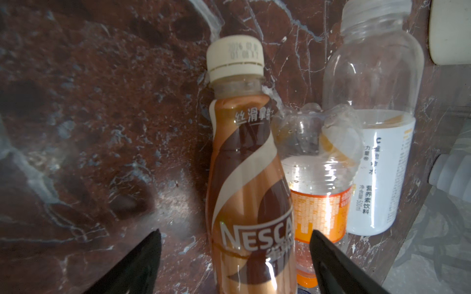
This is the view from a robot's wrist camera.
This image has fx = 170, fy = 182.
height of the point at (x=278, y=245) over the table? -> 5.9cm.
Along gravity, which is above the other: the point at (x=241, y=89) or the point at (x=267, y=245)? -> The point at (x=267, y=245).
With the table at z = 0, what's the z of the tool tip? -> 4.2cm.
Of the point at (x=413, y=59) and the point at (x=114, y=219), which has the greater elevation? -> The point at (x=413, y=59).
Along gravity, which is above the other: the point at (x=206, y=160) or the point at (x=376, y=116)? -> The point at (x=376, y=116).
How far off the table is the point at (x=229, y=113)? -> 3.2cm.
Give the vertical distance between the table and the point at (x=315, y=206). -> 5.2cm.
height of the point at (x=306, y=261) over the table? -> 5.0cm.
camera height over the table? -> 10.8cm.
